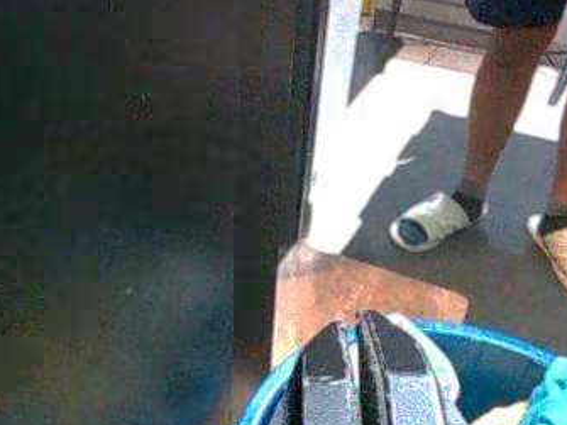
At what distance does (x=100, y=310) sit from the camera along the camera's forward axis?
290 mm

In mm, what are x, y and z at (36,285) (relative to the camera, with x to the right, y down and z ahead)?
(-87, 26, 239)

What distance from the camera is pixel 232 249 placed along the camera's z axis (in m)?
0.439

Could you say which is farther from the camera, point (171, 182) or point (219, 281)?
point (219, 281)

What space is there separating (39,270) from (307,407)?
0.177 meters

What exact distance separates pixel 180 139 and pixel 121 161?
54 mm

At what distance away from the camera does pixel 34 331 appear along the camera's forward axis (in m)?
0.244

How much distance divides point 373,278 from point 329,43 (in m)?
0.489

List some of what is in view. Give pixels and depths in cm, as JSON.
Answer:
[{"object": "sandals", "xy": [437, 217], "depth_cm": 156.9}]

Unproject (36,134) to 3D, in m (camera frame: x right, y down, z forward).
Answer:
(-0.078, -0.024, 0.217)

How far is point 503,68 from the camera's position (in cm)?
140.5

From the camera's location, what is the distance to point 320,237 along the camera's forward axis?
1.580 meters

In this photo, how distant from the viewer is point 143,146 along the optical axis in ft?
0.953

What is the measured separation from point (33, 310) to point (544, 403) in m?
0.416

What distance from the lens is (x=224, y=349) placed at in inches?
18.82

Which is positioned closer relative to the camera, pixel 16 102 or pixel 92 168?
pixel 16 102

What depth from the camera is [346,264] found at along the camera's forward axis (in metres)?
1.500

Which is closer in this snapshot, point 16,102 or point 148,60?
point 16,102
